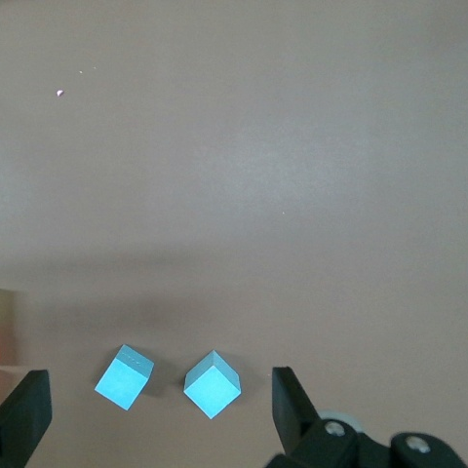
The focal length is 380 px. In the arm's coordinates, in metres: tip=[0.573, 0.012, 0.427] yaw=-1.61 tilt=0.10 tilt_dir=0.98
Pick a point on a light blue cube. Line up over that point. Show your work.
Light blue cube: pixel (125, 377)
Where the gripper would land: (201, 256)
Offset right in the picture ≈ -0.112 m
Offset up in the picture ≈ -0.173 m
Picture right, in the arm's axes = (cos(yaw), sin(yaw)) = (cos(-1.61), sin(-1.61)) = (-0.039, -0.999)
Picture up, in the arm's axes = (-sin(yaw), cos(yaw)) = (0.999, -0.039)
Move = offset right · picture right + offset up · picture up = -0.112 · (-0.039, -0.999) + (-0.173) · (0.999, -0.039) = (-0.168, 0.119) m
Goal = tip + move = (0.573, 0.012) + (-0.168, 0.119) = (0.405, 0.131) m
Distance to move = √((-0.168)² + 0.119²) = 0.206 m
Lined up before the move (within 0.02 m)? 0.206 ≥ 0.02, so no
